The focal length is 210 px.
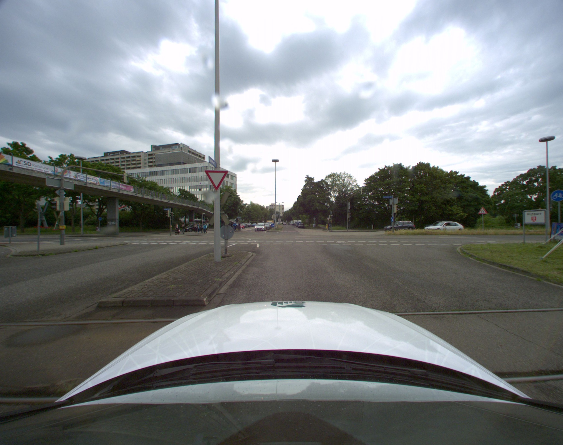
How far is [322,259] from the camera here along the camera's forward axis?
792 centimetres

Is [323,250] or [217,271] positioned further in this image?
[323,250]

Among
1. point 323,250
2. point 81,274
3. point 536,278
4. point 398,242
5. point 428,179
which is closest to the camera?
point 536,278

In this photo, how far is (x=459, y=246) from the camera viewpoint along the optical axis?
37.0ft

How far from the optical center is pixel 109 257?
29.1 ft

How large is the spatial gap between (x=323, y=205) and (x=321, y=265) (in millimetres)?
48898

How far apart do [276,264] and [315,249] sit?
3739 mm

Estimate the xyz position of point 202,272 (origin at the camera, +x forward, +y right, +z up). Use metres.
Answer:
(5.99, -2.37, -1.43)

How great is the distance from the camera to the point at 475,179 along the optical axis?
41.4 metres

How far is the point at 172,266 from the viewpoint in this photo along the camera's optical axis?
23.4 ft

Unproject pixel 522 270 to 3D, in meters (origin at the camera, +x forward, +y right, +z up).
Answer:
(5.81, 6.53, -1.35)

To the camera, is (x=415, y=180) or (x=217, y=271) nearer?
(x=217, y=271)

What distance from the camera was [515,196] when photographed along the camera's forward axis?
44751 mm

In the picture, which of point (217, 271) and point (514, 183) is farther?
point (514, 183)

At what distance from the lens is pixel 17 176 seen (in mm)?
17062

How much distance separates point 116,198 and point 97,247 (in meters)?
19.9

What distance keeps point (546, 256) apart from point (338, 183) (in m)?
49.0

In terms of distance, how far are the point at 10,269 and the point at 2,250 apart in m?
8.54

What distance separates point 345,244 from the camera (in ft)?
39.6

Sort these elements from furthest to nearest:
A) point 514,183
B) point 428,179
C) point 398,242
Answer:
point 514,183
point 428,179
point 398,242

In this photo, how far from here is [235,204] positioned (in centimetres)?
4150

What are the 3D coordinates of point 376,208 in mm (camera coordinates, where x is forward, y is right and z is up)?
(42846, 18527, 2474)

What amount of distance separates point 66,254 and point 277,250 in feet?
31.9
